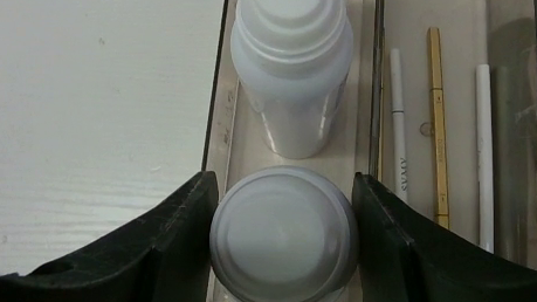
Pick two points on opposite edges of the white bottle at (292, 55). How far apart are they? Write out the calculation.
Real size: about 4.2 cm
Endpoints: (230, 45), (349, 66)
Size in the image = sqrt((349 - 230)^2 + (66 - 45)^2) = 121 px
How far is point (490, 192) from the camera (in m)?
0.26
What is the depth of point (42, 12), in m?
0.30
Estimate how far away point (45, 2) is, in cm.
30.5
